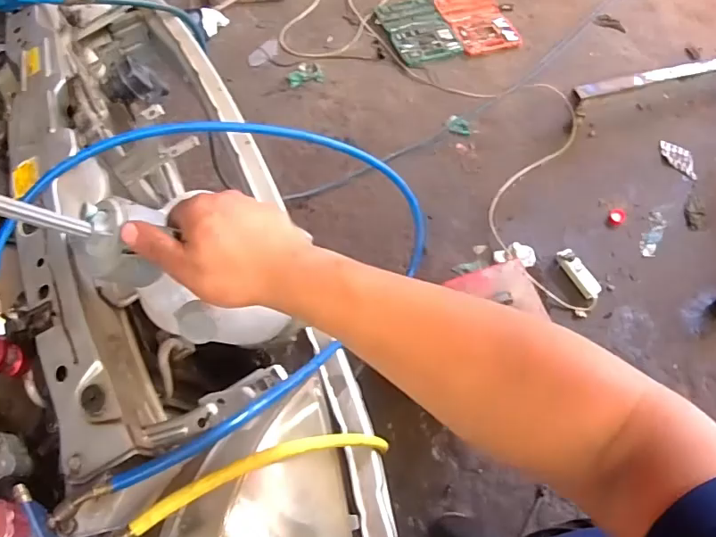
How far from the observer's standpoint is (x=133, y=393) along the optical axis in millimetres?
477

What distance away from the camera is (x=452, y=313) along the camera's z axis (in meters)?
0.328

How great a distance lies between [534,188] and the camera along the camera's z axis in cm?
178.8

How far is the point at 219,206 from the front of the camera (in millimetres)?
401

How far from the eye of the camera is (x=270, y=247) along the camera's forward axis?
37.5 cm

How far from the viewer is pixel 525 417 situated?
0.296 m

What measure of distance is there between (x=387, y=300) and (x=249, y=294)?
10.1cm

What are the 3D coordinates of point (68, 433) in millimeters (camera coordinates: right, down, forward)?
(-254, 130, 406)

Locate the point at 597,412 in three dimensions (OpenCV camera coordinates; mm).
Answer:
(132, 80, 276)

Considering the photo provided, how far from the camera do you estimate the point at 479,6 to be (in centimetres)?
214.0

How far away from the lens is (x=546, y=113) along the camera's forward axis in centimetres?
184.6

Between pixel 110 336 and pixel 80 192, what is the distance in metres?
0.211

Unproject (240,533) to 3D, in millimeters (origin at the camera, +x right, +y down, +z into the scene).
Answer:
(-140, 283, 544)

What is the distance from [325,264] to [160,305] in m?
0.225

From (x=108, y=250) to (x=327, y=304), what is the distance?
0.665 feet

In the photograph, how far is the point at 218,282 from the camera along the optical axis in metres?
0.380
